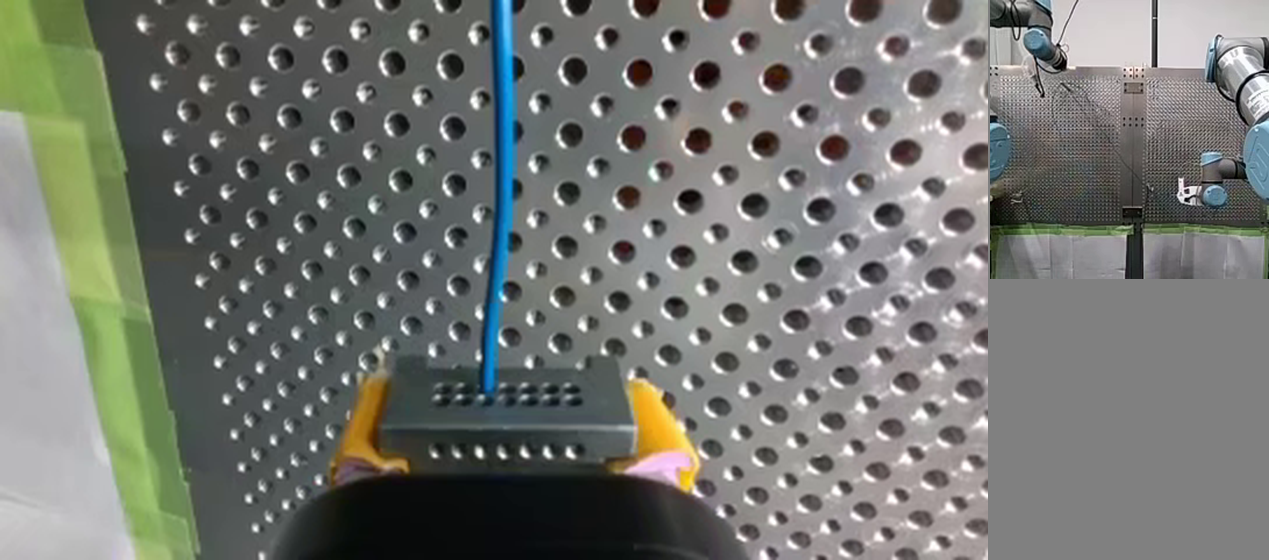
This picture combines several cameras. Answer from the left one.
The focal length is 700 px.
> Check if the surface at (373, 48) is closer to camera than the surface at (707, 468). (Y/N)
Y.
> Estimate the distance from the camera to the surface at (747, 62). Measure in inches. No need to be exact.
Approximately 8 inches.
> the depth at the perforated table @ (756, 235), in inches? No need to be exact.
Approximately 9 inches.
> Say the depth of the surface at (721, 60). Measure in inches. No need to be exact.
Approximately 8 inches.
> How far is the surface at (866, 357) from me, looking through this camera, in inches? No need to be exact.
Approximately 10 inches.
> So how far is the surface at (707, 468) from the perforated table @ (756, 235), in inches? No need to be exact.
Approximately 4 inches.
